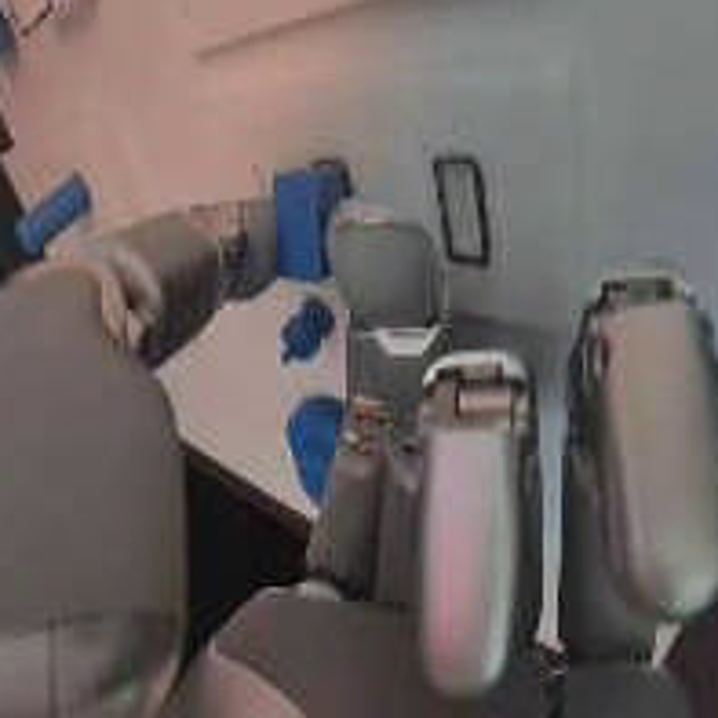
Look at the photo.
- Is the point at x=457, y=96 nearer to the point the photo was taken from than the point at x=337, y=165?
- Yes
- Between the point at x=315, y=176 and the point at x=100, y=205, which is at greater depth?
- It would be the point at x=100, y=205.
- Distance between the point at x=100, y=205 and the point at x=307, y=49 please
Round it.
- The distance is about 18 cm.
